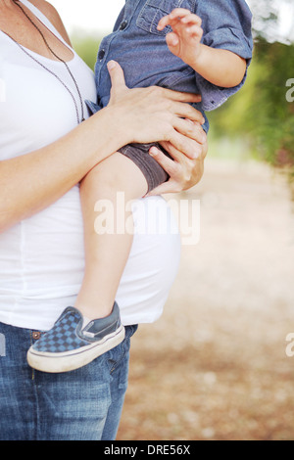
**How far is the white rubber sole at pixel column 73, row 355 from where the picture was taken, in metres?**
1.159 metres

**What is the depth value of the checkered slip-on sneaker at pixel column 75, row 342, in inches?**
46.2 inches

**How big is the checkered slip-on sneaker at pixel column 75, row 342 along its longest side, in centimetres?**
14.7 centimetres

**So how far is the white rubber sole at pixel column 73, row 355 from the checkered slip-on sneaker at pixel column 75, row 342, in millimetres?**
23 millimetres

